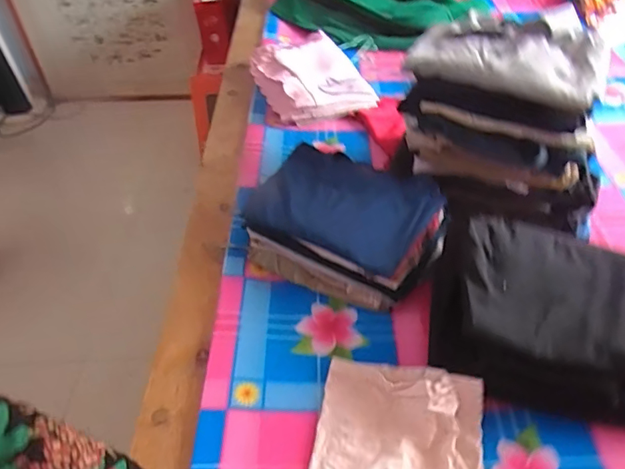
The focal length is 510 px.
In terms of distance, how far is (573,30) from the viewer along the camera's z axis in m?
0.806

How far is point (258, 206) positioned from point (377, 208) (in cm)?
20.8

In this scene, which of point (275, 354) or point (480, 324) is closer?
point (480, 324)

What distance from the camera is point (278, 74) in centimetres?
131.0

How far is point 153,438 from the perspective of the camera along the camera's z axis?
27.16 inches

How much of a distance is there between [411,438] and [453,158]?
0.471 m

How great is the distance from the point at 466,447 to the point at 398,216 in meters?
0.372

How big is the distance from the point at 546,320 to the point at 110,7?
245.8cm

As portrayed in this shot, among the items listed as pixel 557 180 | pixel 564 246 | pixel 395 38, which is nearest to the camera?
pixel 564 246

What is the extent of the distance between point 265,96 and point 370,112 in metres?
0.269

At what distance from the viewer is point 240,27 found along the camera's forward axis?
167.6cm

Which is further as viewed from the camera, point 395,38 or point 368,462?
point 395,38

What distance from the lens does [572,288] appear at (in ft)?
2.308

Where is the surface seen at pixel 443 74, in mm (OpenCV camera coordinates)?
(206, -251, 799)

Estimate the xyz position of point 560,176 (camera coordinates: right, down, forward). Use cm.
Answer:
(41.7, -9.7, 84.5)

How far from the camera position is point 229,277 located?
0.866m

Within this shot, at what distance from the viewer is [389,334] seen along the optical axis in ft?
2.614

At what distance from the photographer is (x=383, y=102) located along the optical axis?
124.1 cm

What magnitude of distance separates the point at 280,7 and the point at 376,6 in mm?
355

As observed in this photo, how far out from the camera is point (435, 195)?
0.873 meters

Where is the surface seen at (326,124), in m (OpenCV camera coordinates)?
(0.034, -0.264, 1.231)

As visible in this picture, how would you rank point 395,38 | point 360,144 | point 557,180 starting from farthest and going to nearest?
point 395,38 → point 360,144 → point 557,180

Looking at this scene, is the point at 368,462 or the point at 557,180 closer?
the point at 368,462
